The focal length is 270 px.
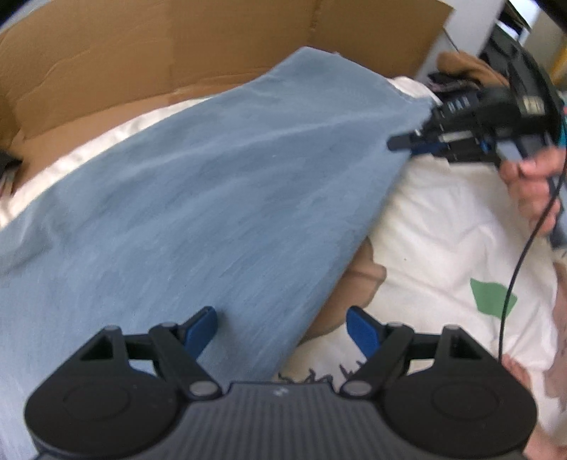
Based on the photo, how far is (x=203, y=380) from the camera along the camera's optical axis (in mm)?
64

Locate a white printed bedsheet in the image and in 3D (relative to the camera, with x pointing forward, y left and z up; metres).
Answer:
[443,230], at (0.230, -0.162, 0.016)

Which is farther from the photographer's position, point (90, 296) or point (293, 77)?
point (293, 77)

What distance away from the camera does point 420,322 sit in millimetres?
178

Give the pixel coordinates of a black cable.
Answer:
(518,265)

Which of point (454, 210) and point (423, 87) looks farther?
point (423, 87)

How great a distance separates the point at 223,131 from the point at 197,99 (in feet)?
0.294

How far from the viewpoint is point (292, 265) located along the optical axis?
18.6cm

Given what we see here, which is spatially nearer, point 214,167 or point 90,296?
point 90,296

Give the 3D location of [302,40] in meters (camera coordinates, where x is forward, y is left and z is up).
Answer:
(0.311, -0.032, 0.313)

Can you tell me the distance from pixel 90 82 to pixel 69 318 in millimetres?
339

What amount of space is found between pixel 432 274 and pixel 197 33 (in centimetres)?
40.7

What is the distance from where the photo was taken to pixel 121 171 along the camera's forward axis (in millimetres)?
205

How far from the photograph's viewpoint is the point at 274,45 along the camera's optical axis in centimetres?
31.1

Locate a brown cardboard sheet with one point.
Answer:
[177, 53]

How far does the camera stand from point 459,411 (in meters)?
0.043

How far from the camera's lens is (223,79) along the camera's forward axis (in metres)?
0.342

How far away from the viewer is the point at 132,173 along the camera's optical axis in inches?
8.16

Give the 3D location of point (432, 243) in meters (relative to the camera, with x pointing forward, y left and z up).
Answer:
(0.220, -0.142, 0.003)

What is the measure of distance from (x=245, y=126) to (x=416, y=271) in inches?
8.68
